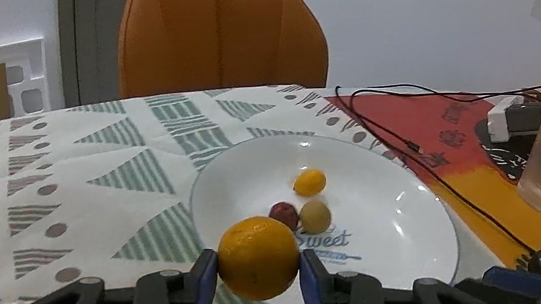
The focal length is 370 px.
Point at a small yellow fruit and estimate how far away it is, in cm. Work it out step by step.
Pixel: (314, 215)
Opposite edges: (311, 199), (319, 233)
Size in pixels = √((319 - 311)² + (233 - 199)²) = 35 px
Actual size ≈ 2.7 cm
Distance from the camera = focal length · actual size / size in pixels = 370 · 2.7 / 35 = 28.5 cm
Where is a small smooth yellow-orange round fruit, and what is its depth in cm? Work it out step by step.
Pixel: (257, 250)
Opposite edges: (258, 216), (258, 299)
Size in pixels = 299 - 216 = 83 px
Actual size ≈ 3.3 cm
Distance from the camera = focal length · actual size / size in pixels = 370 · 3.3 / 83 = 14.7 cm
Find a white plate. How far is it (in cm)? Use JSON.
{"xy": [391, 230], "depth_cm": 29.6}
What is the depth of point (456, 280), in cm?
26.0
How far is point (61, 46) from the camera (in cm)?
133.9
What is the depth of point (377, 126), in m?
0.454
